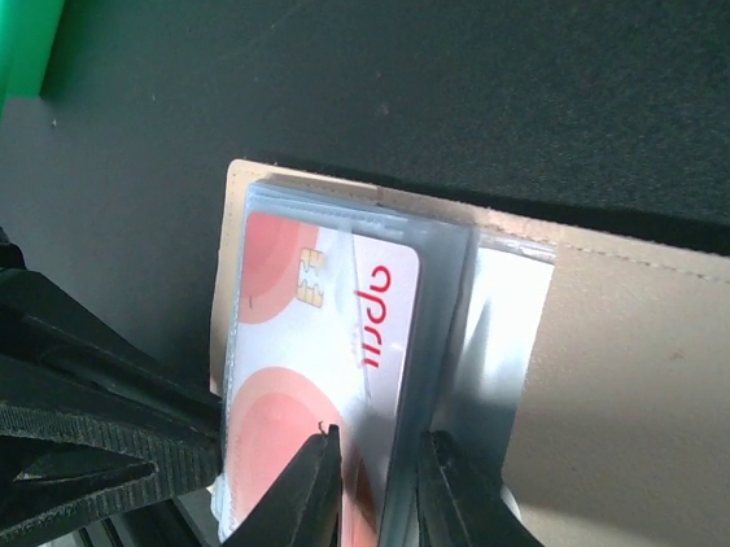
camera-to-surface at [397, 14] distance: 10.8 cm
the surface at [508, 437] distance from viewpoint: 8.8 cm
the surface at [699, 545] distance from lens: 6.7 cm
